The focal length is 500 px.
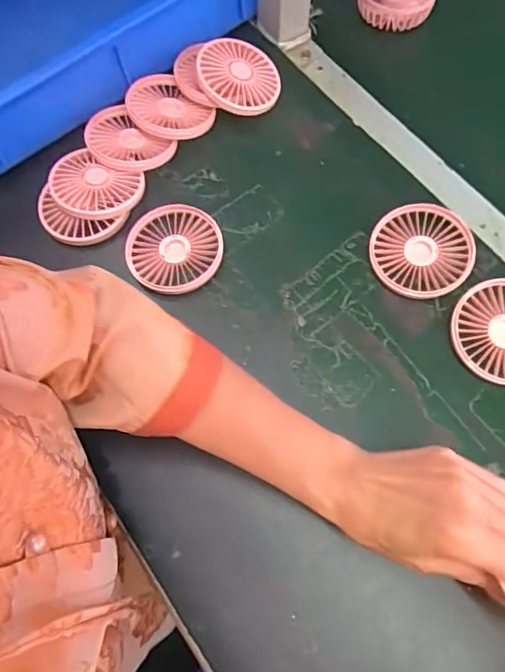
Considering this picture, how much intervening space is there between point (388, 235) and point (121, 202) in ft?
0.825

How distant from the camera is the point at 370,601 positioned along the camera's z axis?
1.207ft

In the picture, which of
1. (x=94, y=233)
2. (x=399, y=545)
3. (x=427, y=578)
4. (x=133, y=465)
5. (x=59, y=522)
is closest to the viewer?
(x=59, y=522)

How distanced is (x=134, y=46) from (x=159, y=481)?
0.406 metres

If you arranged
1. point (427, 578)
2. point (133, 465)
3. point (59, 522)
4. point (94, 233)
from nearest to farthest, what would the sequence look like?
point (59, 522)
point (427, 578)
point (133, 465)
point (94, 233)

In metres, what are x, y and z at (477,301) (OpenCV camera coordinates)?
(0.189, -0.029, 0.424)

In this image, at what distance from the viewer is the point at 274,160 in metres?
0.499

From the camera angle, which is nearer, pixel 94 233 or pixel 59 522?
pixel 59 522

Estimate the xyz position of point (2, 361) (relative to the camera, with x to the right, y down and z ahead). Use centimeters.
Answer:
(-13.4, 1.4, 26.9)

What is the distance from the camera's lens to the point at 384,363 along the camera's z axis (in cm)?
42.6

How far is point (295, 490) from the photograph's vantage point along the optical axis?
33.5 centimetres

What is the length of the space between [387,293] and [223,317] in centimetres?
14.6

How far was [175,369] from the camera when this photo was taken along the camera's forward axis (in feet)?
1.074

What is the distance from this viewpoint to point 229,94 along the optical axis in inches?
20.00

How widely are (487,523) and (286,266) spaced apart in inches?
10.34

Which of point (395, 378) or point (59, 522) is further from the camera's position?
point (395, 378)

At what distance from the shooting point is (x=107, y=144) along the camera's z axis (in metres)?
0.496

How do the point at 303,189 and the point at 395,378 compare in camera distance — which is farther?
the point at 303,189

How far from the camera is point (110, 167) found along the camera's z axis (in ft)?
1.590

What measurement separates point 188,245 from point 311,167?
14.5cm

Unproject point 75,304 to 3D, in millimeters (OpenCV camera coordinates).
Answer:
(-109, -19, 310)

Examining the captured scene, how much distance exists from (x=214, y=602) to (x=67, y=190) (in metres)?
0.377

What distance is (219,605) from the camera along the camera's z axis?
0.373m
